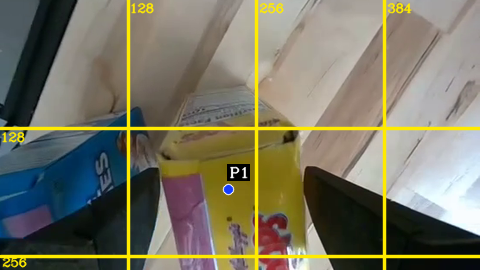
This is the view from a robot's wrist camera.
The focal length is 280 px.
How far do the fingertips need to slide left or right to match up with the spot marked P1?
left 0.2 inches
